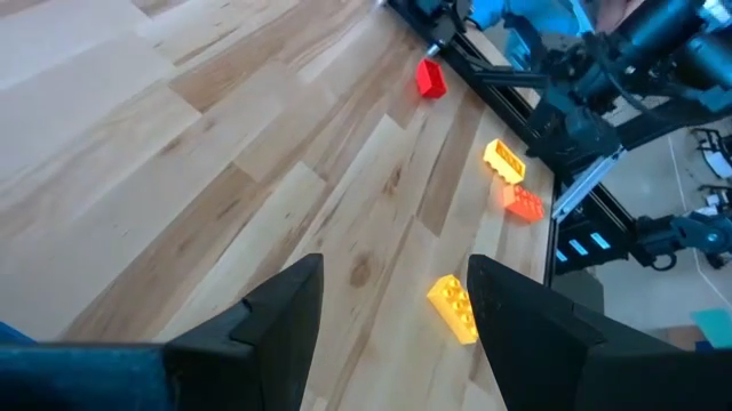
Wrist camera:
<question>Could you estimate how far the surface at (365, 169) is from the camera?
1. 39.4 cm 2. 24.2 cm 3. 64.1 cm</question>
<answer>1. 39.4 cm</answer>
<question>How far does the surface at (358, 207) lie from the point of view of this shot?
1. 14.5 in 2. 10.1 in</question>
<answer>1. 14.5 in</answer>
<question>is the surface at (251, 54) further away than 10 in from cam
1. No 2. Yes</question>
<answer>2. Yes</answer>
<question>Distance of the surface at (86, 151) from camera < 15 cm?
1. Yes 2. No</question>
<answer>2. No</answer>
